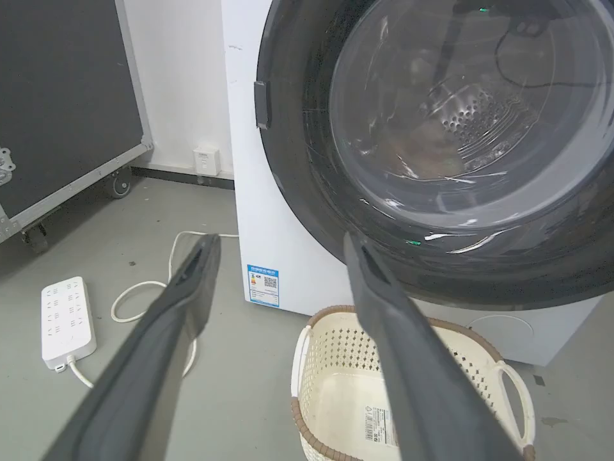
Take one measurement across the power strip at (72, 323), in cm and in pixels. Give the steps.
Real size ≈ 10.5 cm
Edges: (41, 329), (91, 320)
Apparent size = sqrt((91 - 41)^2 + (329 - 320)^2) = 51 px
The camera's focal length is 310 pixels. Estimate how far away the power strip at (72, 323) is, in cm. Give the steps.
Distance from the camera = focal length * real size / apparent size = 310 * 10.5 / 51 = 63.8 cm
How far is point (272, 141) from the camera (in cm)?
45.3
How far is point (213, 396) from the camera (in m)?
0.565
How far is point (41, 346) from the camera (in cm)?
65.8
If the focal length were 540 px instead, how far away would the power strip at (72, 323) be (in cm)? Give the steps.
Distance from the camera = focal length * real size / apparent size = 540 * 10.5 / 51 = 111.2 cm
